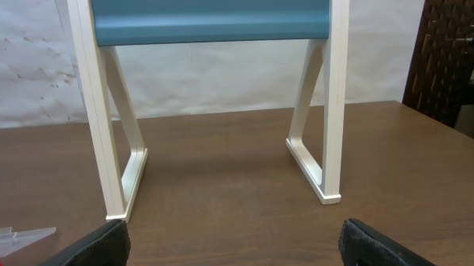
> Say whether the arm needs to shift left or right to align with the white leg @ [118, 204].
Left
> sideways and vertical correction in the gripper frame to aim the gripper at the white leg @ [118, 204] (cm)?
Left 14.7 centimeters and down 14.6 centimeters
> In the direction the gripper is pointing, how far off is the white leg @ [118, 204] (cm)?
17.2 centimeters
